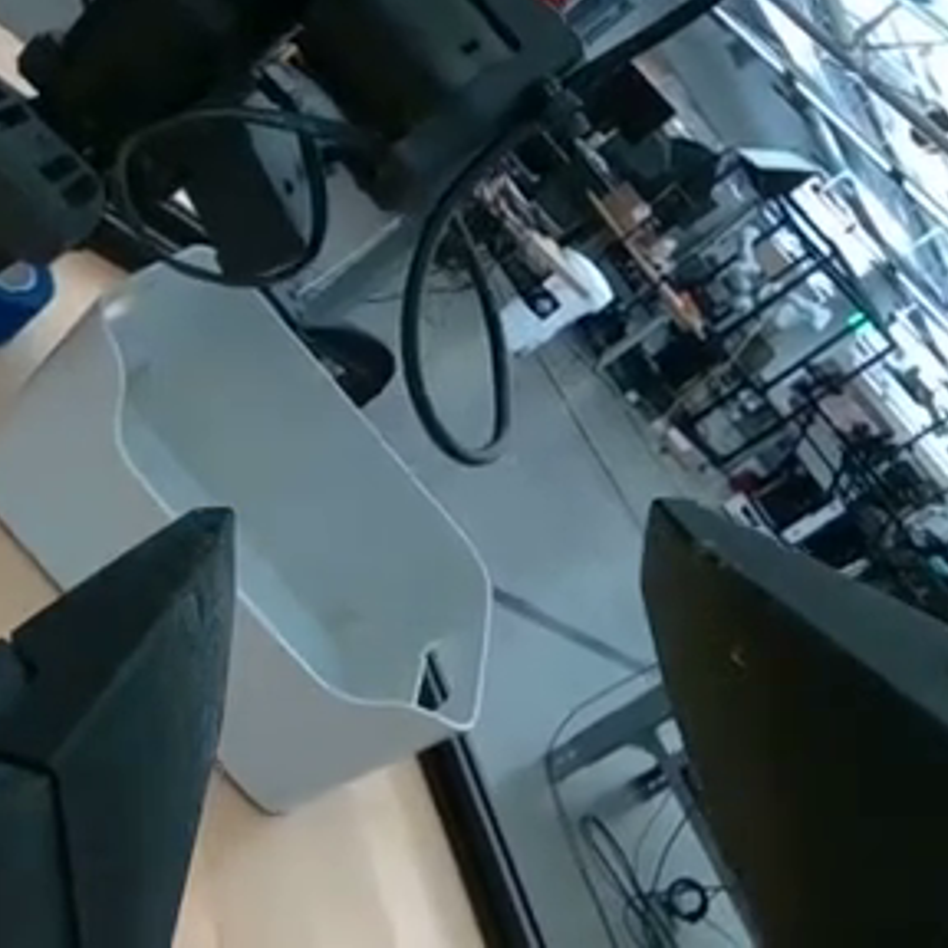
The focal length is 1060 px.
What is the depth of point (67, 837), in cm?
6.0
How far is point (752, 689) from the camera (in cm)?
8.3
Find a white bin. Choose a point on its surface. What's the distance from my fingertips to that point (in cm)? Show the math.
Where the fingertips would meet: at (438, 542), depth ≈ 10.9 cm
White bin: at (185, 416), depth ≈ 47.6 cm
Ahead = object depth - fingertip depth = 47.6 - 10.9 = 36.7 cm
Right of the fingertips ≈ -7.8 cm
Down from the fingertips ≈ 0.6 cm
Straight-line distance = √(ahead² + right² + down²) = √(36.7² + (-7.8)² + 0.6²) = 37.5 cm
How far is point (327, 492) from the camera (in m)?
0.478
